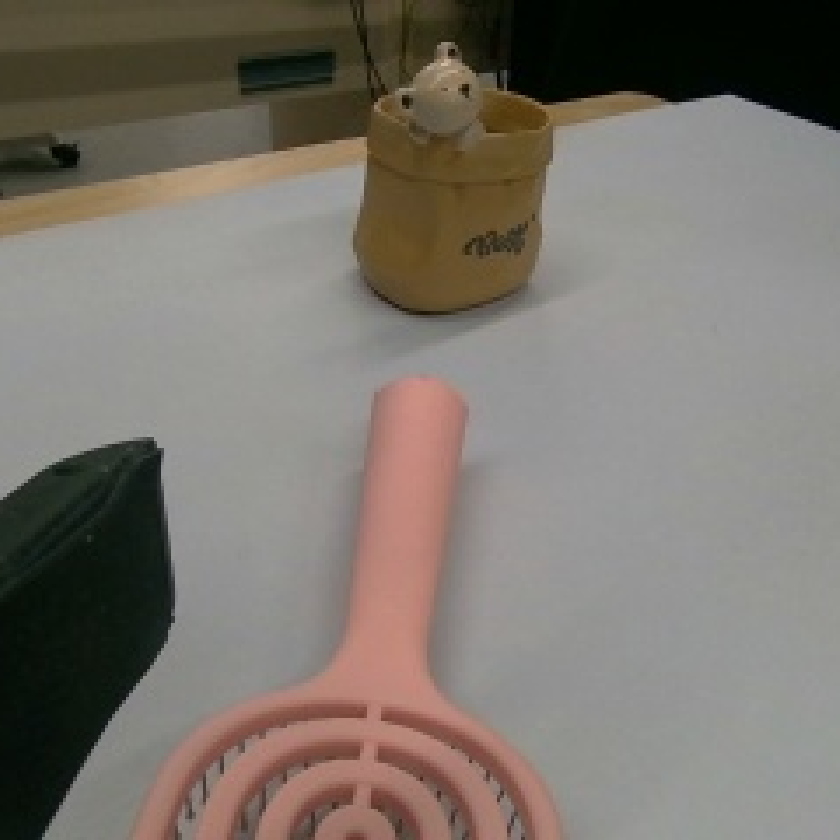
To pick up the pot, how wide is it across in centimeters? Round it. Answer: 7 cm
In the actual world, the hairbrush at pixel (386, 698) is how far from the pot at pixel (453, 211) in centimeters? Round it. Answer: 20 cm
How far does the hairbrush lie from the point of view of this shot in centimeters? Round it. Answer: 16 cm
